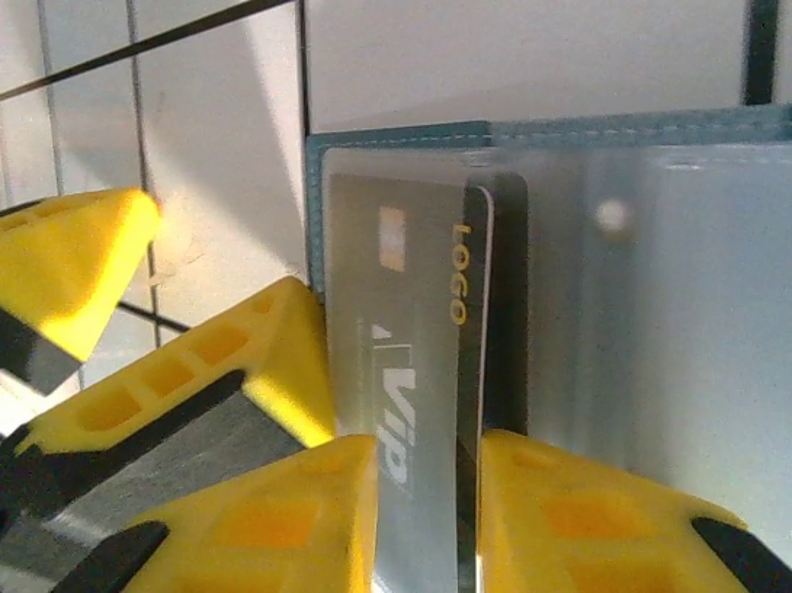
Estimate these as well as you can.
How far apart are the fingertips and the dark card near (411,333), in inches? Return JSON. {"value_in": 0.9}
